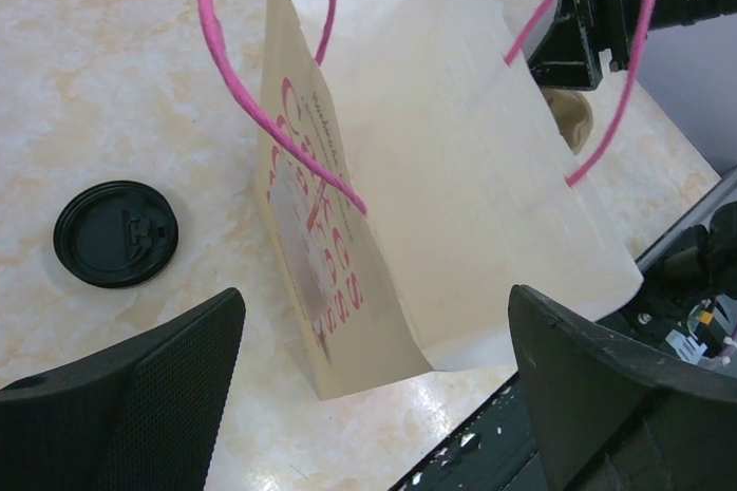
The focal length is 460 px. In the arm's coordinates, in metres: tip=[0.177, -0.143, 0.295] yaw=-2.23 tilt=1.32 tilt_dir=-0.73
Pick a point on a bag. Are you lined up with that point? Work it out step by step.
Bag: pixel (363, 282)
Going straight down, the gripper lands at: (284, 394)
Error right in the image ≈ 0.010 m
Error up in the image ≈ 0.024 m
Image right, in the arm's axes = (cos(yaw), sin(yaw)) = (cos(-2.23), sin(-2.23)) = (-0.612, -0.790)
Image up, in the arm's axes = (-sin(yaw), cos(yaw)) = (0.790, -0.612)
Move = error right * image right + error up * image up = 0.010 * (-0.612, -0.790) + 0.024 * (0.790, -0.612) = (0.013, -0.023) m
Target = tip + move = (0.177, -0.143) + (0.013, -0.023) = (0.190, -0.166) m
Distance to move = sqrt(0.013^2 + (-0.023)^2) = 0.026 m
Lined up (within 0.02 m)? 0.026 >= 0.02, so no
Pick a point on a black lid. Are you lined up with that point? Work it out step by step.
Black lid: pixel (115, 227)
Going straight down, the gripper lands at: (284, 394)
Error right in the image ≈ -0.157 m
Error up in the image ≈ 0.126 m
Image right, in the arm's axes = (cos(yaw), sin(yaw)) = (cos(-2.23), sin(-2.23)) = (-0.612, -0.790)
Image up, in the arm's axes = (-sin(yaw), cos(yaw)) = (0.790, -0.612)
Move = error right * image right + error up * image up = -0.157 * (-0.612, -0.790) + 0.126 * (0.790, -0.612) = (0.196, 0.047) m
Target = tip + move = (0.177, -0.143) + (0.196, 0.047) = (0.373, -0.096) m
Distance to move = sqrt(0.196^2 + 0.047^2) = 0.202 m
Lined up (within 0.02 m)? 0.202 >= 0.02, so no
